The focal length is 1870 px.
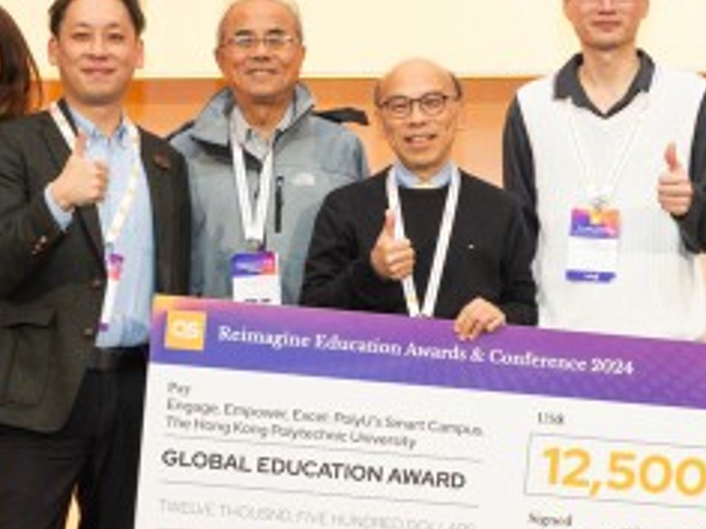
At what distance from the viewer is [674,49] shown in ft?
18.6

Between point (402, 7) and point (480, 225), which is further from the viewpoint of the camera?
point (402, 7)

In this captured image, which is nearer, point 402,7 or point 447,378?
point 447,378

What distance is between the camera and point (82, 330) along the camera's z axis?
3.59 m

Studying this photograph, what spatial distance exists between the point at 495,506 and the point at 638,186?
72cm

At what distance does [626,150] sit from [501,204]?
0.30 metres

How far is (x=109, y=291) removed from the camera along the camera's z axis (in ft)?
12.1

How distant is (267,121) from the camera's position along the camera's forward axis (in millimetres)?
4177

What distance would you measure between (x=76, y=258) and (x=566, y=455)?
1.03 metres

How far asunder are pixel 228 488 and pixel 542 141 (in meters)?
0.98

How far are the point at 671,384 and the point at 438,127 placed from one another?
68 cm

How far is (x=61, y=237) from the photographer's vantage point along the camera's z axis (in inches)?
141

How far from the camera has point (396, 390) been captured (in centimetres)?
363

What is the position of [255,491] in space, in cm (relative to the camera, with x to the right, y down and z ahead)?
(-19, 44, 362)

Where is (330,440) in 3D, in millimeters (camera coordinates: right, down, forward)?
(-43, 343, 3629)

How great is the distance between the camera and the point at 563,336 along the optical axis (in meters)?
3.62

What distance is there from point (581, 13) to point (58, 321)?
48.5 inches

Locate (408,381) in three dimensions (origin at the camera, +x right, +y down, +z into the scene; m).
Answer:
(0.11, 0.23, 3.62)

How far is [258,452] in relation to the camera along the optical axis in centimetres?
363

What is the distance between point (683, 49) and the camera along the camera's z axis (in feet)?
18.6
